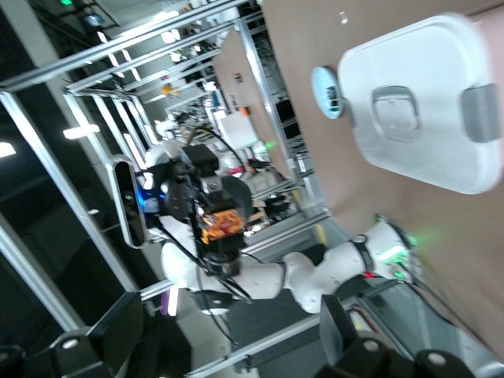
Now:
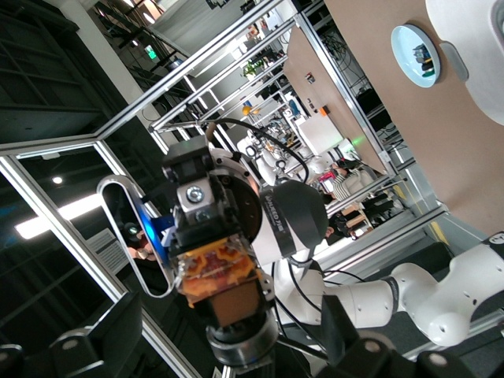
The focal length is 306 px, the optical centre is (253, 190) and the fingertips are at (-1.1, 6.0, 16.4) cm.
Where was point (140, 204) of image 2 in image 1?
[135, 178]
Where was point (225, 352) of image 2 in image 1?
[215, 267]
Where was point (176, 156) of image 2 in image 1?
[199, 157]
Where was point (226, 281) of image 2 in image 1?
[229, 231]
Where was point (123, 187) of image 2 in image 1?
[128, 165]
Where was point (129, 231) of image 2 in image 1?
[125, 198]
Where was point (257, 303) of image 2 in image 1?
[239, 244]
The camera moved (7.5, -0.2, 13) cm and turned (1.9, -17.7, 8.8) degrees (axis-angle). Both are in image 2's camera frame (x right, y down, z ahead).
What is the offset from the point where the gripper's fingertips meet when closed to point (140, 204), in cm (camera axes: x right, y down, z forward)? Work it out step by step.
Match in image 1: (135, 178)
Lens distortion: small
Without the rotation = (135, 178) rotated by (-1.9, 17.7, -8.8) degrees = (235, 199)
Disparity in x = 235 - 140 = 95 px
Pixels from centre = 235 - 253 = -18 px
Depth = (focal length * move right - pixels from centre * move ahead) / disparity = (306 * 7.5 - (-18) * 13) / 95 = (2295 - (-234)) / 95 = 2529 / 95 = 26.6 cm
Right of the camera = (x - centre x) * depth / focal length = (140 - 253) * 26.6 / 306 = -9.8 cm
Down from the camera = (y - centre y) * depth / focal length = (204 - 190) * 26.6 / 306 = 1.2 cm
From the fingertips = (right, down, depth) - fingertips = (-9.8, 1.2, 26.6) - (-1.1, 6.0, 16.4) = (-8.7, -4.8, 10.2) cm
Between the fingers? no
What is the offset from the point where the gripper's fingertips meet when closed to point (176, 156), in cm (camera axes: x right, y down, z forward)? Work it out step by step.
Match in image 1: (199, 157)
Lens distortion: small
Without the rotation = (199, 157) rotated by (-1.9, 17.7, -8.8) degrees = (290, 169)
Disparity in x = 290 - 176 = 114 px
Pixels from centre = 290 - 253 = 37 px
Depth = (focal length * move right - pixels from centre * move ahead) / disparity = (306 * 7.5 - 37 * 13) / 114 = (2295 - 481) / 114 = 1814 / 114 = 15.9 cm
Right of the camera = (x - centre x) * depth / focal length = (176 - 253) * 15.9 / 306 = -4.0 cm
Down from the camera = (y - centre y) * depth / focal length = (156 - 190) * 15.9 / 306 = -1.8 cm
From the fingertips = (right, down, depth) - fingertips = (-4.0, -1.8, 15.9) - (-1.1, 6.0, 16.4) = (-2.9, -7.8, -0.5) cm
Between the fingers? no
